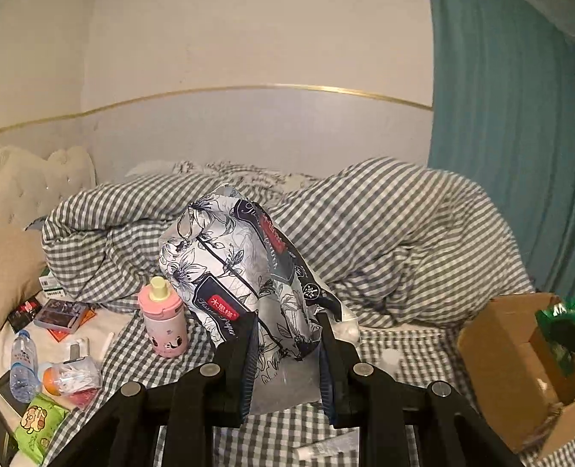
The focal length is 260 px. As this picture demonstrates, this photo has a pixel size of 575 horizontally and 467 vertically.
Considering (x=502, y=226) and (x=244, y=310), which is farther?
(x=502, y=226)

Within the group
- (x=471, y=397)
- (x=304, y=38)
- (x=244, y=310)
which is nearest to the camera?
(x=244, y=310)

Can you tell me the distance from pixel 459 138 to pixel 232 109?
1250 millimetres

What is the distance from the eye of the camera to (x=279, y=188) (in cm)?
74.5

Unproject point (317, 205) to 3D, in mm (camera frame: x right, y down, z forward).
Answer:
(53, -50, 470)

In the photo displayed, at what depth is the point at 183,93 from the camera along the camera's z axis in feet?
3.812

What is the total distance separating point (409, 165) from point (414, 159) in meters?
0.831

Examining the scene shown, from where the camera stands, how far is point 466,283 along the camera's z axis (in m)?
0.462

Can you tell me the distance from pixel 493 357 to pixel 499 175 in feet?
5.059

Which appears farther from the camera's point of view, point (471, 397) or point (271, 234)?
point (471, 397)

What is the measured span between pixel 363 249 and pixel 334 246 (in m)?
0.057

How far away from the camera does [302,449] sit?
0.271 m

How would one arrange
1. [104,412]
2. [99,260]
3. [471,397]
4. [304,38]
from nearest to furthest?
[104,412] → [471,397] → [99,260] → [304,38]

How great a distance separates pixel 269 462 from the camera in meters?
0.259

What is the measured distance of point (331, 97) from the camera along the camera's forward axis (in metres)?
1.154

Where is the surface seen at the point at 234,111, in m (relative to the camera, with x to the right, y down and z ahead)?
(-0.259, -0.614, 1.198)

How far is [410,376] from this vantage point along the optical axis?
39.9cm

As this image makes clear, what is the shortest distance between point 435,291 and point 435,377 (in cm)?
17.5

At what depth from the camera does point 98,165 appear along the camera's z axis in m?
1.307

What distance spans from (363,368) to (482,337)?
0.445 meters

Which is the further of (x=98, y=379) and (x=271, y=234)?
(x=98, y=379)

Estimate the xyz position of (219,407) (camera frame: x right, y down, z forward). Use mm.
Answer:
(-20, 50, 62)

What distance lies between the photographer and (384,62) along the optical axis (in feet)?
3.465
